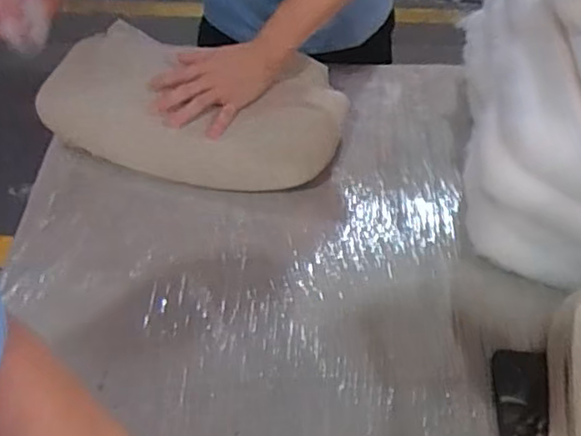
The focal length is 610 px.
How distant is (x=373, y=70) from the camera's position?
106.6 cm

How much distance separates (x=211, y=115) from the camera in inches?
34.38

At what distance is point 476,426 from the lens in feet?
2.156

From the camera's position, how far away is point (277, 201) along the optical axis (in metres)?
0.859

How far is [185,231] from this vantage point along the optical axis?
82.2cm

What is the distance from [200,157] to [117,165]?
5.01 inches

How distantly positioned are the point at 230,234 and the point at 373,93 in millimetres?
397

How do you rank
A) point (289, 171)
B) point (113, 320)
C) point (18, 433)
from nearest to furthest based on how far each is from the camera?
point (18, 433) → point (113, 320) → point (289, 171)

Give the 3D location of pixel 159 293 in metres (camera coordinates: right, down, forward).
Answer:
(-0.162, 0.093, 0.764)

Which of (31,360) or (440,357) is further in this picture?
(440,357)

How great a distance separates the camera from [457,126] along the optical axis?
3.200 ft

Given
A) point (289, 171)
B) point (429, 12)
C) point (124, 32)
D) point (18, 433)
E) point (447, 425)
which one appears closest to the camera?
point (18, 433)

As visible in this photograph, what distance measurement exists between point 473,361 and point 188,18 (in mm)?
1995

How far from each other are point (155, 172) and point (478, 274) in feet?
1.527

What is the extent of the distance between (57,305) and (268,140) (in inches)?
13.54

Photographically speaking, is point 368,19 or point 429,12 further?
point 429,12

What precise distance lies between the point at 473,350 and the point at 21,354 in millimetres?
488

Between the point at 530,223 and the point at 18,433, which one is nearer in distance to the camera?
the point at 18,433

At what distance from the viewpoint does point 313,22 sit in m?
0.865

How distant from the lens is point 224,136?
85.3 centimetres

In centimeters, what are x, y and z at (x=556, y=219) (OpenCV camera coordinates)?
(30.4, 0.2, 69.1)

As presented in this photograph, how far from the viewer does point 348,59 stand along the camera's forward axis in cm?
106.8

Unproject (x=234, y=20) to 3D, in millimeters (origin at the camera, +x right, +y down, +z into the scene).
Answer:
(-100, -355, 1101)
